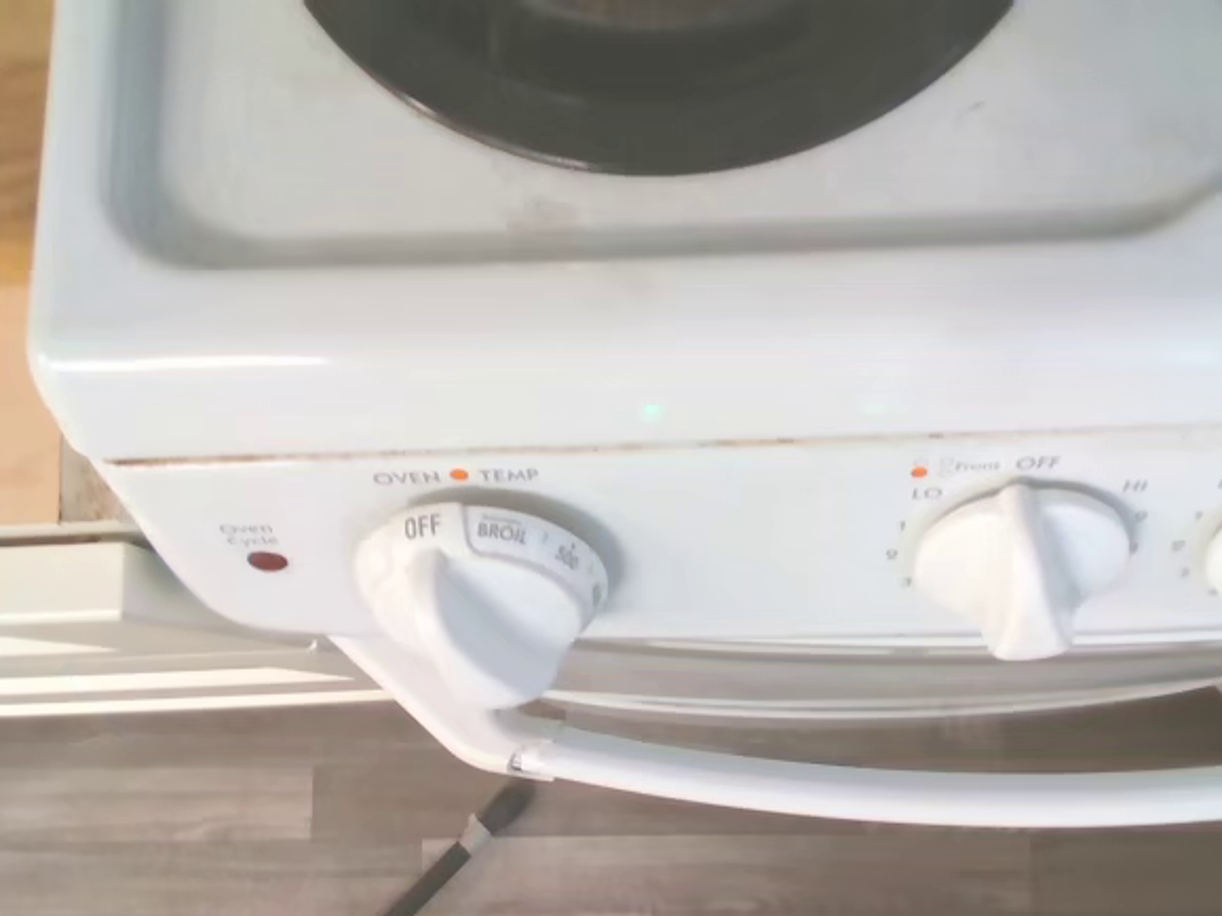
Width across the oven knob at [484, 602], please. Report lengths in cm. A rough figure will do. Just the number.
5

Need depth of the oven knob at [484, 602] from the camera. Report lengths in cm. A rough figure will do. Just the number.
30

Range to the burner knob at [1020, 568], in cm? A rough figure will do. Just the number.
29

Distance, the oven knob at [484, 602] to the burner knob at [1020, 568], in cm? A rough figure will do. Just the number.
12

